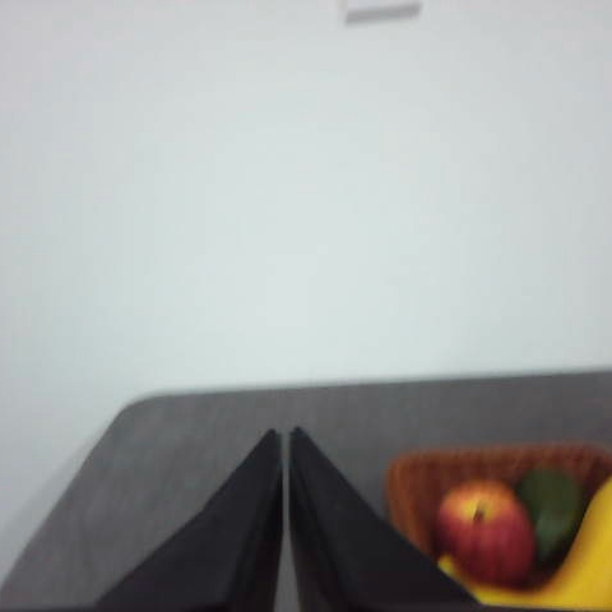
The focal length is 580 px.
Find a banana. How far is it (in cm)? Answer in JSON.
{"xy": [596, 579], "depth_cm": 36.5}
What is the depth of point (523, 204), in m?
0.711
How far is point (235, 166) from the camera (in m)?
0.692
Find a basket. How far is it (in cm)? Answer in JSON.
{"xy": [420, 477], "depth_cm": 49.1}
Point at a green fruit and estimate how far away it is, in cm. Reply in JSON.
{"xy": [552, 497], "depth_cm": 43.5}
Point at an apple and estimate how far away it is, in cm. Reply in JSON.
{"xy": [482, 519], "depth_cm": 40.0}
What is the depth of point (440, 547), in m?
0.410
